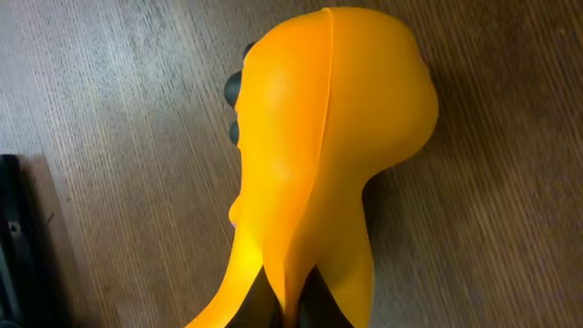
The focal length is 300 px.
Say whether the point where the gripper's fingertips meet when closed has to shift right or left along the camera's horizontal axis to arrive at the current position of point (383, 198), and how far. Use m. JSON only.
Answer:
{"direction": "right", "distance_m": 0.045}

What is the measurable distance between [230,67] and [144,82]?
5.4 centimetres

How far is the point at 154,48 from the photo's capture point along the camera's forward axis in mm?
168

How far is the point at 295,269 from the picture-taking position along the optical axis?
72 mm

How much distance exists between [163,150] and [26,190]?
107mm

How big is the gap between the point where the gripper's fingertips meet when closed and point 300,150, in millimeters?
42

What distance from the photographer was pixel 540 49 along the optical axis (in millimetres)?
125

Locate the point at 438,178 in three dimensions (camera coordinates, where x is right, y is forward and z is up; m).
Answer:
(0.067, 0.136, -0.006)

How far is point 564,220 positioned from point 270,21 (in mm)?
163

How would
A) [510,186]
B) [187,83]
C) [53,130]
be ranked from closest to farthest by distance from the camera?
1. [510,186]
2. [187,83]
3. [53,130]

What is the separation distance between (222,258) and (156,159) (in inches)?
2.66

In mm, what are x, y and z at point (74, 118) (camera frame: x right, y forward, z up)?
(-136, 182, 29)

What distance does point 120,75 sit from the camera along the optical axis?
173 millimetres

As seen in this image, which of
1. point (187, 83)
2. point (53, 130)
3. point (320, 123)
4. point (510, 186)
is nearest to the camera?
point (320, 123)

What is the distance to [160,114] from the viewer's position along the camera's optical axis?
0.168 metres

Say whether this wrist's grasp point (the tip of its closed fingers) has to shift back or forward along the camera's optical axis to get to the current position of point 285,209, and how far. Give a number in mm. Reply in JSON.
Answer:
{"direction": "back", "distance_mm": 20}

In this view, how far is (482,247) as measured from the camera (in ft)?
0.434

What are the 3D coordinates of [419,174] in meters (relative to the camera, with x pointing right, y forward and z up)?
(0.059, 0.138, -0.004)

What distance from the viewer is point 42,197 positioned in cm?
18.9

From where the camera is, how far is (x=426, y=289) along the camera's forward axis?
138mm

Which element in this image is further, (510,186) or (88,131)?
(88,131)

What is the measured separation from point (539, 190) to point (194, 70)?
177 millimetres

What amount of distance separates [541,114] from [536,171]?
25mm

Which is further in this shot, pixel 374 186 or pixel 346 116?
pixel 374 186

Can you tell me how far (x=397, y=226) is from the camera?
5.53 inches

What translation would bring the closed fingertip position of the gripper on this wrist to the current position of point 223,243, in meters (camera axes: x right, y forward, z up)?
(-0.037, 0.066, -0.009)

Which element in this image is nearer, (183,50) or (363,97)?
(363,97)
